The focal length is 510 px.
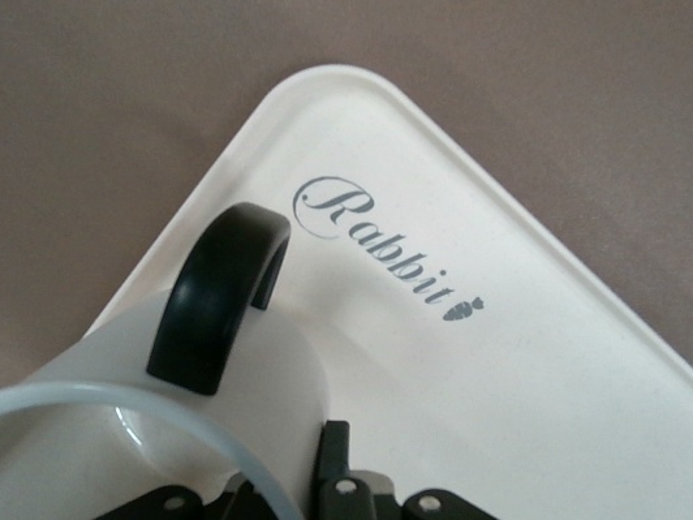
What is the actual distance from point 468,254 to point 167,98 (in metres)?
0.133

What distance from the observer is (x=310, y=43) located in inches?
7.45

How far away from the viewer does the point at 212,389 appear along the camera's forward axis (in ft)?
0.353

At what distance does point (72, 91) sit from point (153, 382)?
0.489 feet

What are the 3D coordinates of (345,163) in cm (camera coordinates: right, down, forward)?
(0.0, -3.7, 19.5)

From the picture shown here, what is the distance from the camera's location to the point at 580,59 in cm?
18.3

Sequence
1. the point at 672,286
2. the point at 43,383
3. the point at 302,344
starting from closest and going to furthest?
the point at 43,383, the point at 302,344, the point at 672,286

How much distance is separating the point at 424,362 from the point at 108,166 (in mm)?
153

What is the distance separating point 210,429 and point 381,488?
52mm

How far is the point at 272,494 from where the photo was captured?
10.5cm

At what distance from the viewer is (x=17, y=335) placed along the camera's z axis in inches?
8.97

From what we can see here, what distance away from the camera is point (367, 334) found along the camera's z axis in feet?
0.695

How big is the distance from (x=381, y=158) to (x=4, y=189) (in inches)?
6.21

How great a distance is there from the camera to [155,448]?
0.609ft

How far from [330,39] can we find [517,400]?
16.5 cm

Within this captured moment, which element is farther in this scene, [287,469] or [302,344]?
[302,344]

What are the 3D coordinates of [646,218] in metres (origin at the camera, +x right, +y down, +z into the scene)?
(0.117, -0.016, 0.195)

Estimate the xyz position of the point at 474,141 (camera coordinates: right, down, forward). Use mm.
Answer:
(49, -45, 193)

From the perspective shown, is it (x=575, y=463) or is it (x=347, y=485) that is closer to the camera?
(x=347, y=485)

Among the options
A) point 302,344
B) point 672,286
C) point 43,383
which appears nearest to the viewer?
point 43,383

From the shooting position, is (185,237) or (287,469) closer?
(287,469)

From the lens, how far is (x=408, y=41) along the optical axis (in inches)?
7.34

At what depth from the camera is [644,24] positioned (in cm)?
17.9
